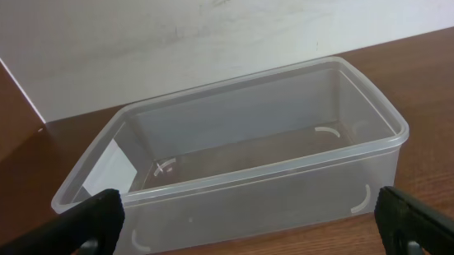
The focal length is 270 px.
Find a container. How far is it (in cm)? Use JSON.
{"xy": [249, 155], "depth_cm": 37.8}
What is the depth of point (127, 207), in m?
0.221
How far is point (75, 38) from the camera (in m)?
0.579
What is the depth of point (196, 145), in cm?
41.2
